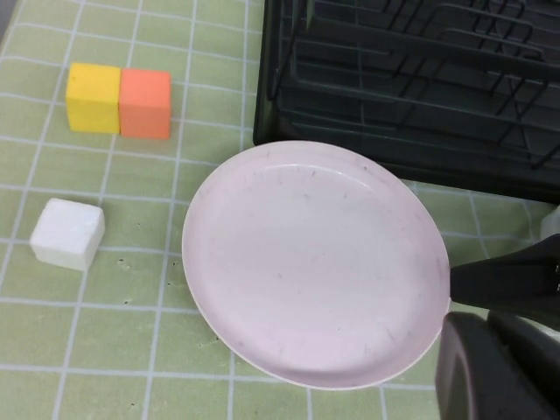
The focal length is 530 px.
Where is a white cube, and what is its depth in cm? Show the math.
Location: (68, 234)
Opposite edges: (59, 266), (75, 202)
Span in pixels = √((75 - 59)² + (266 - 202)²) = 66 px
Real span ≈ 4.3 cm
Distance = focal length · real span / span in pixels = 530 · 4.3 / 66 = 34.5 cm
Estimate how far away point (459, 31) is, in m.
0.53
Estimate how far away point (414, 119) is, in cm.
44.8
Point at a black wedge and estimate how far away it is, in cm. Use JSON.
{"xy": [463, 282], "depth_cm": 35.8}
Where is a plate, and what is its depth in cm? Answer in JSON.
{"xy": [314, 262], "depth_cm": 38.5}
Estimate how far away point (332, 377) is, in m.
0.34
